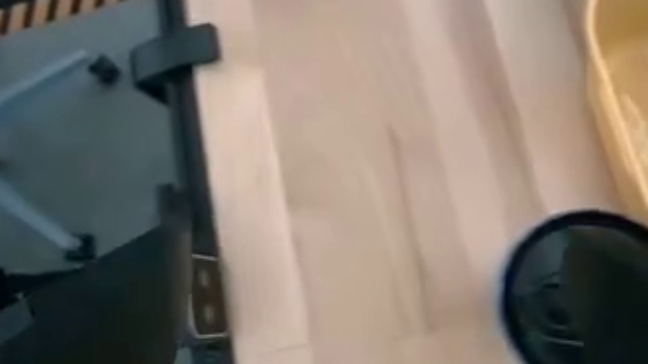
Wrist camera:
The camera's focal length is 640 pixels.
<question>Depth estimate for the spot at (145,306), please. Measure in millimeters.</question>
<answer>85 mm</answer>
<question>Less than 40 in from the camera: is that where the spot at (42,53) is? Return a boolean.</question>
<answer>false</answer>
